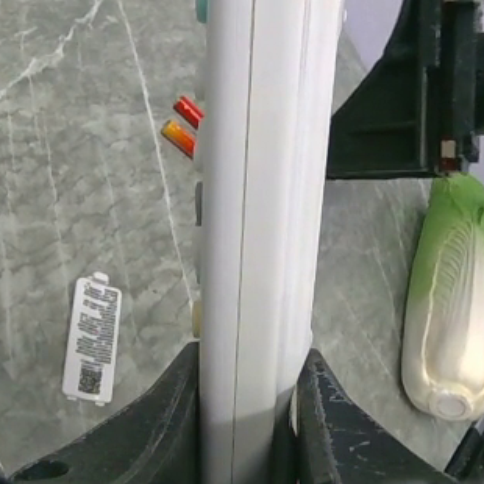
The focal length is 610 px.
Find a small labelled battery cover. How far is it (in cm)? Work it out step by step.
Position in the image: (92, 339)
Edges: (86, 399), (98, 273)
Size in pixels = √((98 − 86)² + (399 − 273)²) = 127 px
Real size ≈ 6.0 cm
Distance = focal length × real size / size in pixels = 610 × 6.0 / 127 = 28.8 cm
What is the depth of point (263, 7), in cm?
8.2
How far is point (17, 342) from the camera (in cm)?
25.4
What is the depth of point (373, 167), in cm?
34.2
